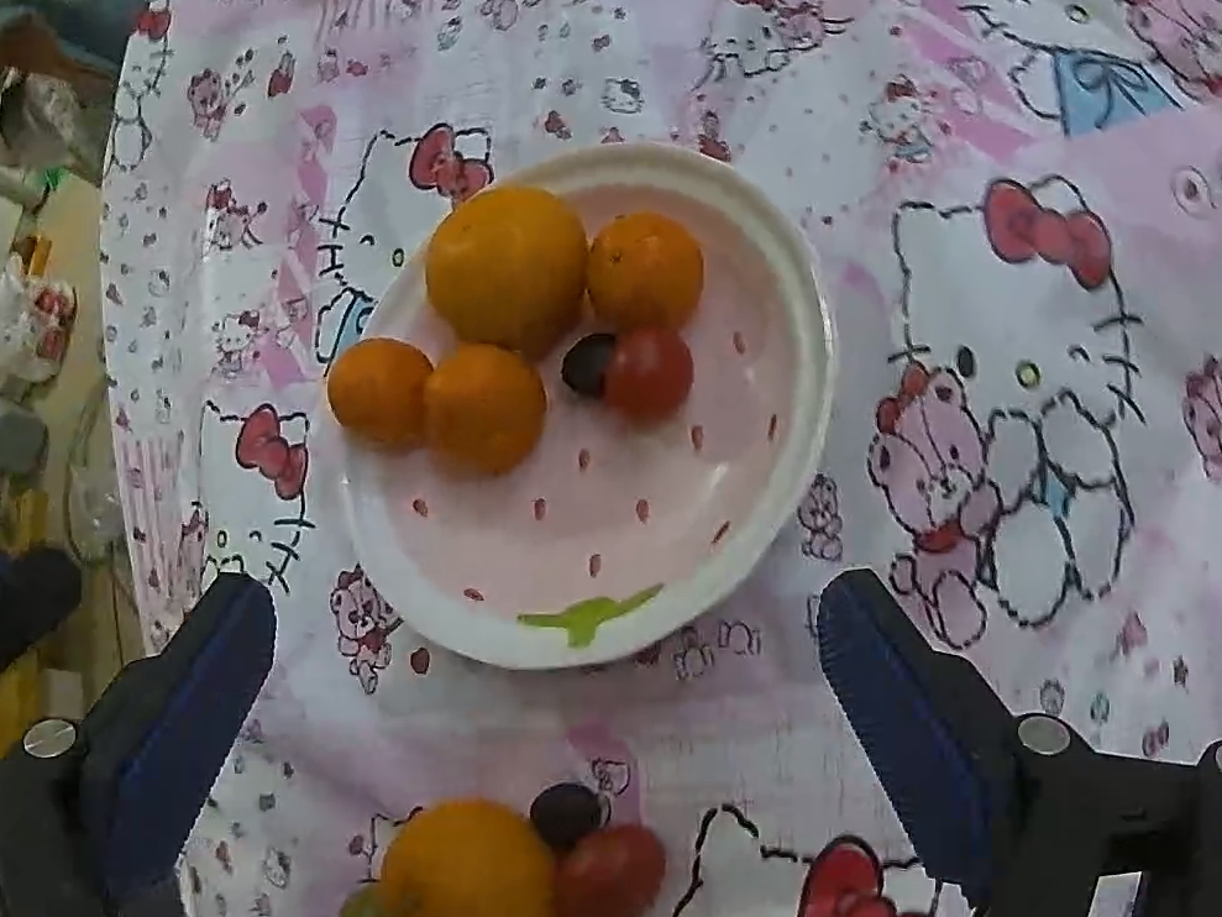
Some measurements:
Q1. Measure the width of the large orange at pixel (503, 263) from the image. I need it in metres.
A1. 0.059 metres

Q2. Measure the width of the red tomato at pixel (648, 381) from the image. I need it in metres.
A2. 0.029 metres

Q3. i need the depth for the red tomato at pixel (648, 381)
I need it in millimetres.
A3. 252 millimetres

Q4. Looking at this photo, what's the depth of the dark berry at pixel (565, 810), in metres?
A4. 0.219 metres

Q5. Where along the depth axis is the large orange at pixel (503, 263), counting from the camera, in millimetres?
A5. 268 millimetres

